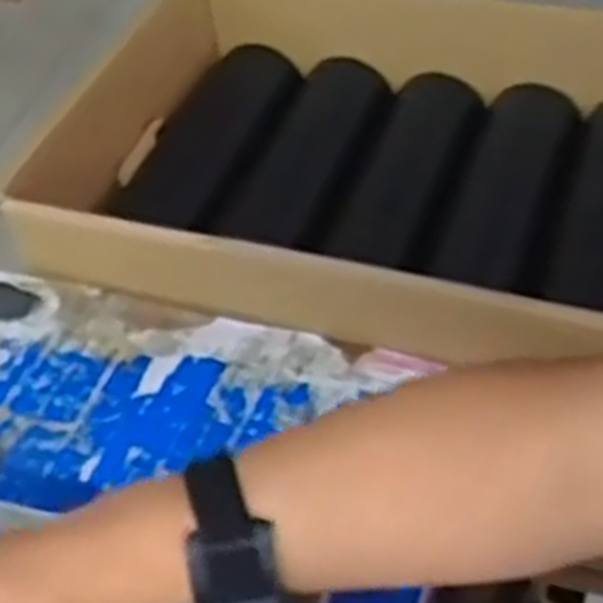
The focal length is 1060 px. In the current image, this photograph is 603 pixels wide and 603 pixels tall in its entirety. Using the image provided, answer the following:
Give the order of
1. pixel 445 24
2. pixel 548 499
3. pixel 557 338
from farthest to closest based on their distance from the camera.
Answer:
pixel 445 24, pixel 557 338, pixel 548 499

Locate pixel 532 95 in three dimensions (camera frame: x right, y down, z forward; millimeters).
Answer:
(234, -209, 1052)

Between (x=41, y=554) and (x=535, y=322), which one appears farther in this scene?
(x=535, y=322)

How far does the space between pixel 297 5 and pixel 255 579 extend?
737 mm

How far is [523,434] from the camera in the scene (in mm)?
436

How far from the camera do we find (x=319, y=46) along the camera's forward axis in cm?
109.6

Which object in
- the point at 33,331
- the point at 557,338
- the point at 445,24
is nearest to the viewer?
the point at 557,338

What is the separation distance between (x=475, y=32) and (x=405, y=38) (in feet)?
0.246

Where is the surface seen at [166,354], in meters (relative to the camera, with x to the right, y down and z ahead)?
(-0.102, 0.039, 0.836)

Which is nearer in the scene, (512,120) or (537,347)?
(537,347)

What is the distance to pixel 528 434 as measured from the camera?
1.434 feet

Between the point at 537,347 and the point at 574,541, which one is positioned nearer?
the point at 574,541

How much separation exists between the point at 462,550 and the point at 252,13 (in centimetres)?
76.5

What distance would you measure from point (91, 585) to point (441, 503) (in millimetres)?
142

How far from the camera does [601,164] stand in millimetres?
1077

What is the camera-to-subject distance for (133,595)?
1.470ft

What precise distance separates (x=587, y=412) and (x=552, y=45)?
631mm

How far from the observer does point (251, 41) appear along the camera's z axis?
111.9 cm

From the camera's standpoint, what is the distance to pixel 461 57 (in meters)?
1.041

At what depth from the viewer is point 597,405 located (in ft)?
1.453

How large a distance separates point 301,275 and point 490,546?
371mm

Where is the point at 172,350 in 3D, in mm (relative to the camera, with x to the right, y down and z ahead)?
(-98, 36, 839)

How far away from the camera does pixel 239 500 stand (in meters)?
0.459
